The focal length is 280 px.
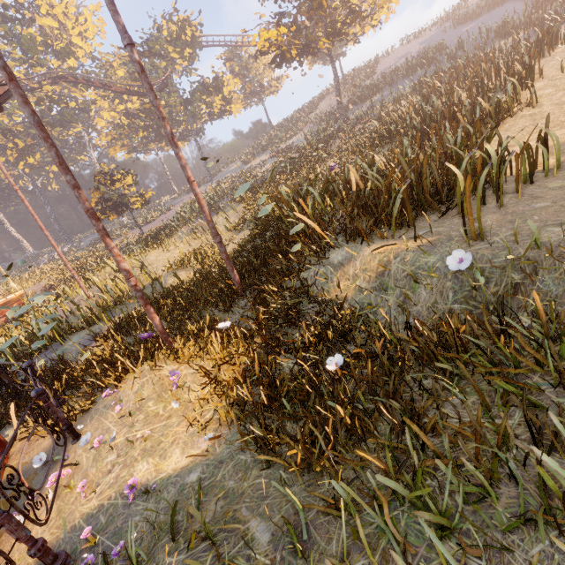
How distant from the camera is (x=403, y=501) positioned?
173 cm

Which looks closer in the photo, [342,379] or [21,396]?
[342,379]

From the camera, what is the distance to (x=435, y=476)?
1.70 metres

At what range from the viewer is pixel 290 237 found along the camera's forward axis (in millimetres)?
6301

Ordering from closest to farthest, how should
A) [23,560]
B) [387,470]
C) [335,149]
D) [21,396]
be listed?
1. [387,470]
2. [23,560]
3. [21,396]
4. [335,149]

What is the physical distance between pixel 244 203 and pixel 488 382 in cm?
1786

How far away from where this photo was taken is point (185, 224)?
2248cm

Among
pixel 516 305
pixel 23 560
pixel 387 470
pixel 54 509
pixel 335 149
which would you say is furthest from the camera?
pixel 335 149

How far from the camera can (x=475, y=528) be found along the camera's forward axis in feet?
4.65

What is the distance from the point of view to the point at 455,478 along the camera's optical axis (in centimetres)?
160

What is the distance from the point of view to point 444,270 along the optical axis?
3.71 metres

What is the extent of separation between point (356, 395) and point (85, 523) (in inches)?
139

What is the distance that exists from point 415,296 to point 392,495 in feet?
8.81

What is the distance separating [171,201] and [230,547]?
58321 millimetres

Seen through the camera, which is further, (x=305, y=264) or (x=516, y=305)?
(x=305, y=264)

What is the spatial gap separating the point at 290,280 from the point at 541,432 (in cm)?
400

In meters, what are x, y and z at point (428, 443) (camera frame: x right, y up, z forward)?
(0.94, -1.04, 1.82)

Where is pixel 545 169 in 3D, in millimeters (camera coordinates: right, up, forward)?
(4590, 1967, 4938)

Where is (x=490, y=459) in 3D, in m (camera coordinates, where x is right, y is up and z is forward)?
(1.32, -1.12, 1.79)

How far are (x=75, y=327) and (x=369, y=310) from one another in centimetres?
1065

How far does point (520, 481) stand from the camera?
1.45 metres

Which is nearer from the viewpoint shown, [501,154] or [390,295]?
[390,295]

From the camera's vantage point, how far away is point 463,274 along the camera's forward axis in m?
3.36
